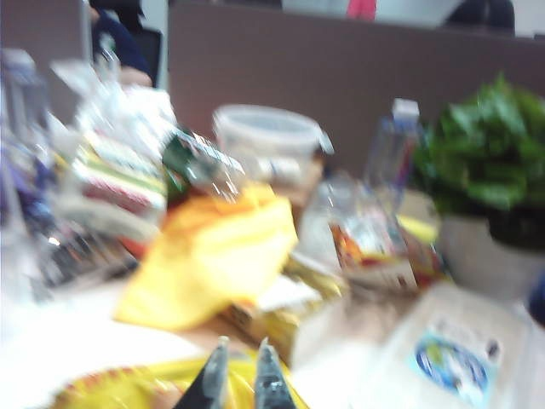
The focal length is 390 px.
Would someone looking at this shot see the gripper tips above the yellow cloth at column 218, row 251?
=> No
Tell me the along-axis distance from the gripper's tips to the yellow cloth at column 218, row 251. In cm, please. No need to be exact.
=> 29 cm
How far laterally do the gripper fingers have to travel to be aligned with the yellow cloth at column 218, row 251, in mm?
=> Left 65 mm
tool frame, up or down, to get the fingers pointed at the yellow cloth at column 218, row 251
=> Down
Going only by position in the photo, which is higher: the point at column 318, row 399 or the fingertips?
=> The fingertips
